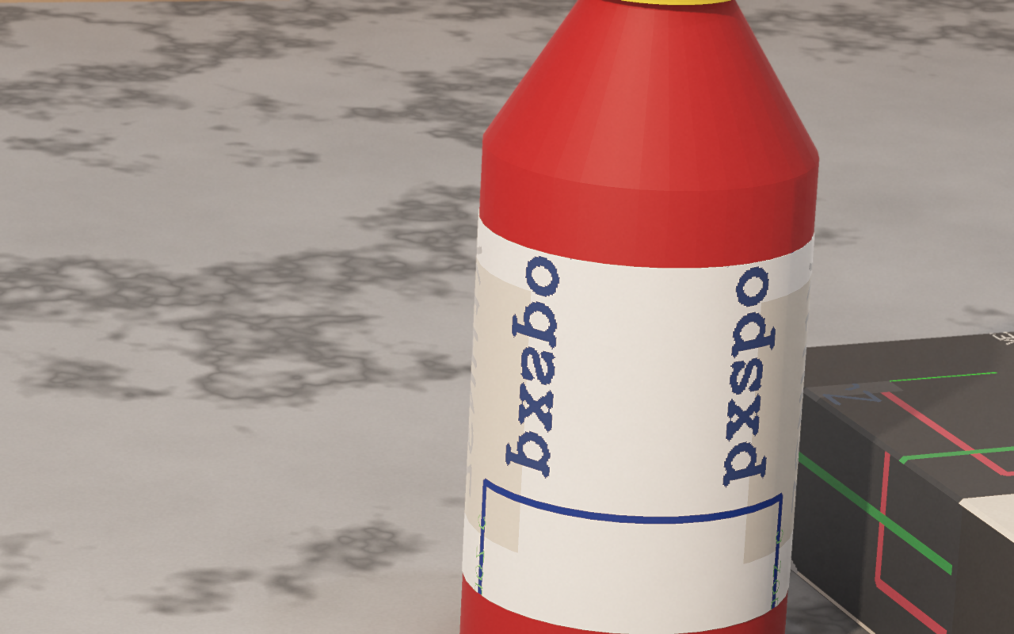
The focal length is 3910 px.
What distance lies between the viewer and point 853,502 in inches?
28.70

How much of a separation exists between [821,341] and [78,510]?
207mm

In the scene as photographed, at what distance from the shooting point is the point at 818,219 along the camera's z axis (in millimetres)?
1004

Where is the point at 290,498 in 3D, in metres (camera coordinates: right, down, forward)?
(-0.043, 0.036, 0.784)

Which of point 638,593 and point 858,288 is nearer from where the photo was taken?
point 638,593

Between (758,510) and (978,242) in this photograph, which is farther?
(978,242)

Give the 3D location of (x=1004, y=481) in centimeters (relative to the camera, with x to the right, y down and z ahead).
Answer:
(8.9, 2.9, 70.0)

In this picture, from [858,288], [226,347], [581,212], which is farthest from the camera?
[858,288]

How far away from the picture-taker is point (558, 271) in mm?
667

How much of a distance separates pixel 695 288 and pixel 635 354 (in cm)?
1.5

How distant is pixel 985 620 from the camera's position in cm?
68.3

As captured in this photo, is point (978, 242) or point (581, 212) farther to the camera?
point (978, 242)

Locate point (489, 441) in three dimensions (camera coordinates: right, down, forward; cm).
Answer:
(-0.3, 2.2, 68.8)

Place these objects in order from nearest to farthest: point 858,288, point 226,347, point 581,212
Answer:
point 581,212 → point 226,347 → point 858,288

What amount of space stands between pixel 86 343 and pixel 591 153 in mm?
242

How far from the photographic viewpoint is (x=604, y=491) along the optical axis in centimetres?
67.5

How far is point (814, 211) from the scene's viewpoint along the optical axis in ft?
2.25

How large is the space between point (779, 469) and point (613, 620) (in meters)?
0.04

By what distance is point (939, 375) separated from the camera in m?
0.76

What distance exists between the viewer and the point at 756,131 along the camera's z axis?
0.67 metres

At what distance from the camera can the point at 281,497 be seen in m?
0.79

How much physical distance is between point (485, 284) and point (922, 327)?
0.834ft

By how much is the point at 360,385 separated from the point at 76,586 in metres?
0.14
